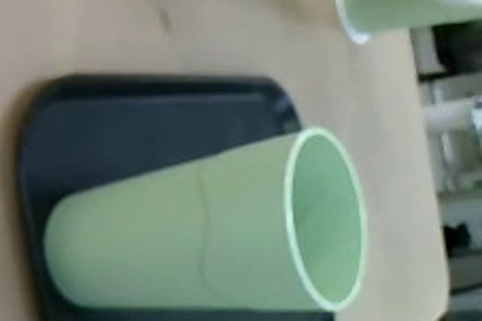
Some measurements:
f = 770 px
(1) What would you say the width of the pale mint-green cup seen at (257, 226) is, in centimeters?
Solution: The pale mint-green cup seen at (257, 226): about 7.2 cm.
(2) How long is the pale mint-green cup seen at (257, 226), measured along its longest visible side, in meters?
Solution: Best guess, 0.170 m.
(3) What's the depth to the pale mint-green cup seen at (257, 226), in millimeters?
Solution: Roughly 332 mm from the viewpoint.
